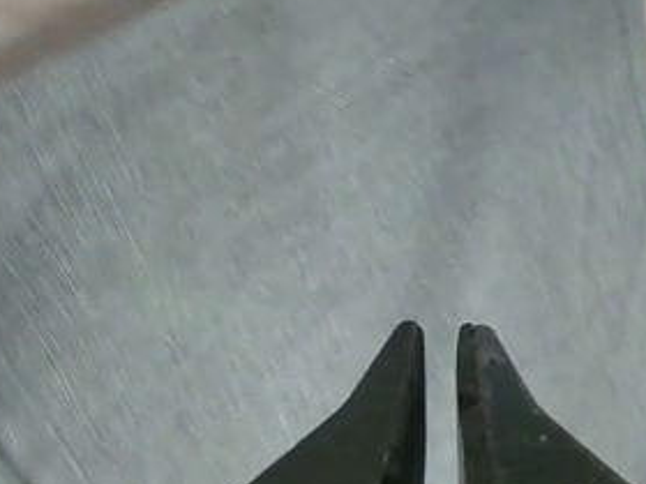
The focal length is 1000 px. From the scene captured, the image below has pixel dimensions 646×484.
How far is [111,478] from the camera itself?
0.218 meters

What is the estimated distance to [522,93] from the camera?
11.22 inches

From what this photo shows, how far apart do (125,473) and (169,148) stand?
7.0 centimetres

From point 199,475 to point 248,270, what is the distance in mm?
48

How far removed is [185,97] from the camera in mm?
213

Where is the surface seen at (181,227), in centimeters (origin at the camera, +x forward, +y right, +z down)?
(21.8, -2.9, -0.3)

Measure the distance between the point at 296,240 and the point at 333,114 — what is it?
0.103ft

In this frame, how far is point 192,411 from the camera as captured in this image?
22.8cm

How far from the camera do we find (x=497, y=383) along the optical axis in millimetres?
115

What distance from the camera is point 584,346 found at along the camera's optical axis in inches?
12.73

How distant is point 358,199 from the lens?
24.9cm

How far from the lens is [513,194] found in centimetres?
28.9

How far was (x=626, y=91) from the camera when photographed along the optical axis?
1.053 feet

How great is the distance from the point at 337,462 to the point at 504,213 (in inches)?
7.97

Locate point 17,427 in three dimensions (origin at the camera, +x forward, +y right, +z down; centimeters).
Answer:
(20.3, -5.9, 3.6)

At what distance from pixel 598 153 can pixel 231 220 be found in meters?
0.144

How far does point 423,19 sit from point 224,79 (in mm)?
63

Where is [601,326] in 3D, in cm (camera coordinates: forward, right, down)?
(32.8, 9.4, 2.8)
